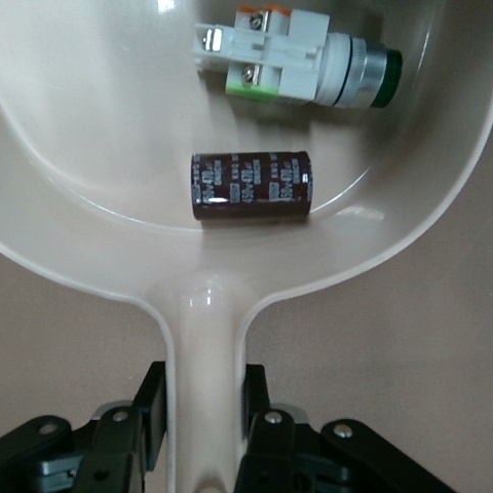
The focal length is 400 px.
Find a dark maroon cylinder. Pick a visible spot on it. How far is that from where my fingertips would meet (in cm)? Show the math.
Where the fingertips would meet: at (206, 401), depth ≈ 16.4 cm
Dark maroon cylinder: at (249, 188), depth ≈ 16.9 cm
Forward = object depth - fingertip depth = 16.9 - 16.4 = 0.5 cm
Right of the fingertips ≈ 1.8 cm
Down from the fingertips ≈ -8.9 cm
Straight-line distance = √(forward² + right² + down²) = √(0.5² + 1.8² + (-8.9)²) = 9.1 cm
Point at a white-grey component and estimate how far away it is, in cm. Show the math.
Pixel: (290, 63)
Edge pixels: (194, 43), (400, 68)
Apparent size = √((400 - 194)² + (68 - 43)²) = 208 px
Physical size ≈ 8.5 cm
Depth = focal length · physical size / apparent size = 400 · 8.5 / 208 = 16.3 cm
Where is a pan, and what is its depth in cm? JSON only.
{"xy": [53, 153], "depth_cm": 18.0}
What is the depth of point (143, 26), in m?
0.171
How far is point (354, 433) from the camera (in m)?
0.107
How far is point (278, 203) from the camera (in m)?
0.170
